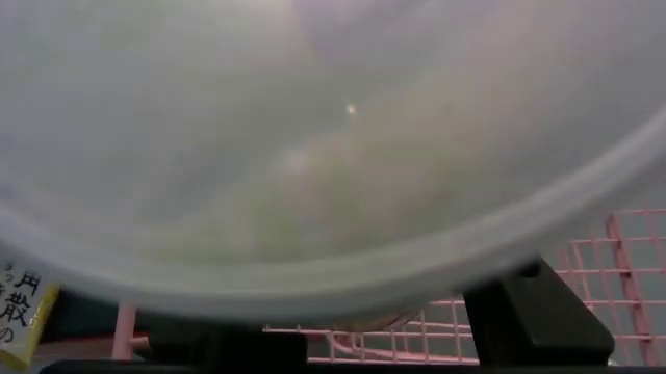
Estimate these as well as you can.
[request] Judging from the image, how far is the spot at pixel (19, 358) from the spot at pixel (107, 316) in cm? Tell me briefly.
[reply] About 10.2 centimetres apart.
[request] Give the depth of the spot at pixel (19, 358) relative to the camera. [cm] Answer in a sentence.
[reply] That's 40.0 centimetres.
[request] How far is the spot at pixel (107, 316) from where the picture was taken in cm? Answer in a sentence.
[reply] That's 41.4 centimetres.
